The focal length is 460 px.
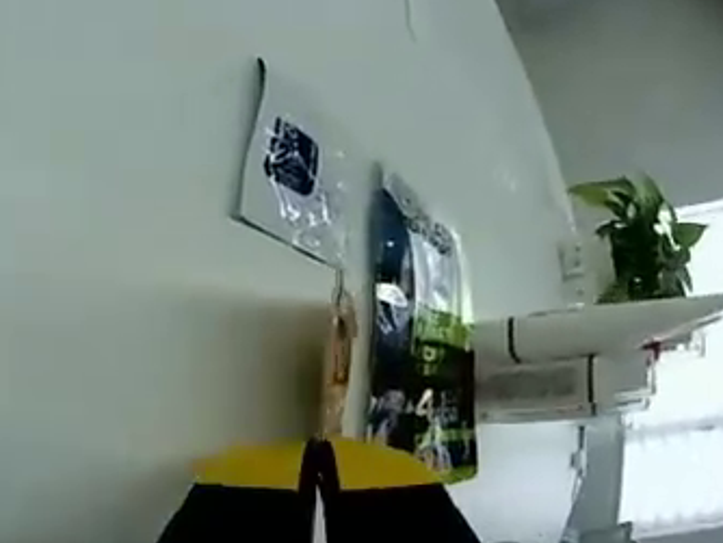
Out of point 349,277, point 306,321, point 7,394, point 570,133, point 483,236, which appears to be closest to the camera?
point 7,394

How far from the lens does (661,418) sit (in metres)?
1.943

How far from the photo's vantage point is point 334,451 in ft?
0.334

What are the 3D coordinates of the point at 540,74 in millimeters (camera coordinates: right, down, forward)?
(1185, -1231, 2602)

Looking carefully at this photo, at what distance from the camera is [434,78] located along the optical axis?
1.068ft

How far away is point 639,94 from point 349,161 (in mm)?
2850

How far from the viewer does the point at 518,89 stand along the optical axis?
2.689ft

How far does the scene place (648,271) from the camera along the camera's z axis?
871 mm

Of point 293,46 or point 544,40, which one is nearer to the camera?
point 293,46

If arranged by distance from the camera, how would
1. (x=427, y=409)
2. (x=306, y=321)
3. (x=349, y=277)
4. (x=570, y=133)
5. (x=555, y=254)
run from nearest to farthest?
1. (x=306, y=321)
2. (x=349, y=277)
3. (x=427, y=409)
4. (x=555, y=254)
5. (x=570, y=133)

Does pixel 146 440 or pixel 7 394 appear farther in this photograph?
pixel 146 440

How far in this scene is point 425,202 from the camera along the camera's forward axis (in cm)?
25.9

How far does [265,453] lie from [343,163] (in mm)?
126

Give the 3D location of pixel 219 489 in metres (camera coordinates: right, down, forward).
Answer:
(-0.028, 0.045, 0.083)

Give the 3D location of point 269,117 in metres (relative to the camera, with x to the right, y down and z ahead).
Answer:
(-0.031, -0.053, 0.150)

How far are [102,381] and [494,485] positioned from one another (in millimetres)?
344

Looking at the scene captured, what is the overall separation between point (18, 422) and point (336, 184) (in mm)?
143

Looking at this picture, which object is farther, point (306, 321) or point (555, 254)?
point (555, 254)

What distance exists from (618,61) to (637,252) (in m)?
2.160

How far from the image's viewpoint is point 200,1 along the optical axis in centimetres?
12.5

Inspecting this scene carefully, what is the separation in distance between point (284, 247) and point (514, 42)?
3168 mm

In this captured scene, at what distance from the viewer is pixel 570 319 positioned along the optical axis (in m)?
0.248

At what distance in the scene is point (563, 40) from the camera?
2.540m
